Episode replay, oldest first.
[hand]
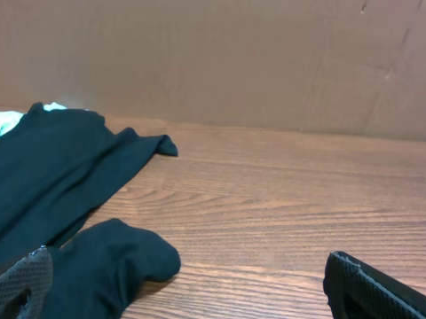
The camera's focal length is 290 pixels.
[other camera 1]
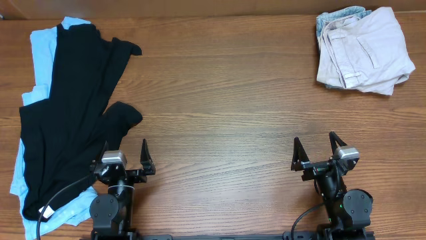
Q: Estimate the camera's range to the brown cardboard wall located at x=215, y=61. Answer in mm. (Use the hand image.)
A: roughly 549 millimetres
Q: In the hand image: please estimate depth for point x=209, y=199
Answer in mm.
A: roughly 395 millimetres
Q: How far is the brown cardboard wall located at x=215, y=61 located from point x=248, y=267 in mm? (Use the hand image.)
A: roughly 387 millimetres
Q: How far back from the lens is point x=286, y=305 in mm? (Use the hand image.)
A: roughly 273 millimetres
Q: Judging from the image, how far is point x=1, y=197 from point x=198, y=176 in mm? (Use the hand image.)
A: roughly 256 millimetres
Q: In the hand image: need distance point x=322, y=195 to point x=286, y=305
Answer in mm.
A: roughly 206 millimetres
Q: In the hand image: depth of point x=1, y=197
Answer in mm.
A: roughly 303 millimetres
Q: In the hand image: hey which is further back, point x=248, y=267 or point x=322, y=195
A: point x=322, y=195
